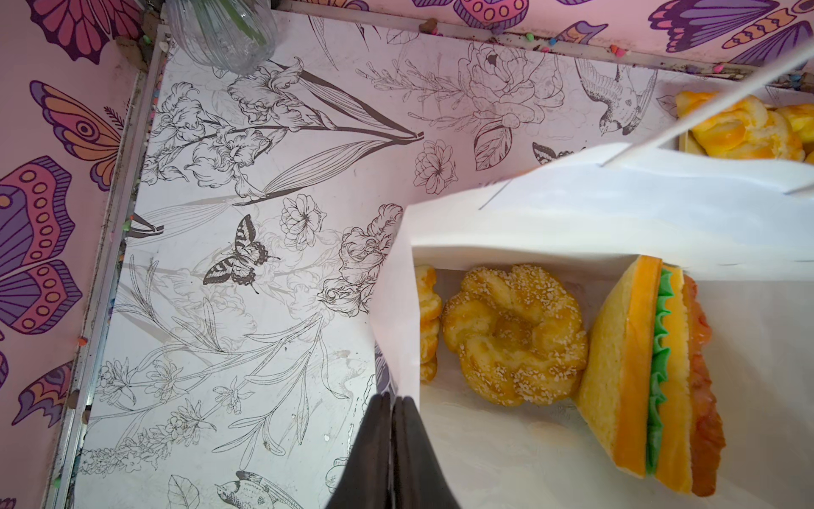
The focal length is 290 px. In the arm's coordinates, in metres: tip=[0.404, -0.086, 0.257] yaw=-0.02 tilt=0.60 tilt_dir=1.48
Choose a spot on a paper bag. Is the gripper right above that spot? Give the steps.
Paper bag: at (702, 213)
Going straight down, the gripper lands at: (387, 324)
Error right in the picture ≈ 0.150 m
Error up in the picture ≈ 0.072 m
Picture right, in the arm's axes = (cos(yaw), sin(yaw)) = (cos(-0.02), sin(-0.02)) = (1.000, -0.020)
Picture up, in the arm's axes = (-sin(yaw), cos(yaw)) = (0.020, 1.000)
Move = error right × picture right + error up × picture up = 0.150 × (1.000, -0.020) + 0.072 × (0.020, 1.000) = (0.151, 0.069) m
Goal = tip + move = (0.404, -0.086) + (0.151, 0.069) = (0.555, -0.017) m
Distance to move = √(0.151² + 0.069²) = 0.166 m
Lined up (within 0.02 m)? 0.166 ≥ 0.02, so no
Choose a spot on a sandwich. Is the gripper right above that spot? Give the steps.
Sandwich: at (645, 398)
Going straight down, the gripper lands at: (387, 324)
Error right in the picture ≈ 0.151 m
Error up in the picture ≈ -0.023 m
Picture right, in the arm's axes = (cos(yaw), sin(yaw)) = (cos(-0.02), sin(-0.02)) = (1.000, -0.020)
Picture up, in the arm's axes = (-sin(yaw), cos(yaw)) = (0.020, 1.000)
Move = error right × picture right + error up × picture up = 0.151 × (1.000, -0.020) + (-0.023) × (0.020, 1.000) = (0.151, -0.026) m
Goal = tip + move = (0.404, -0.086) + (0.151, -0.026) = (0.555, -0.112) m
Distance to move = √(0.151² + (-0.026)²) = 0.153 m
Lined up (within 0.02 m)? 0.153 ≥ 0.02, so no
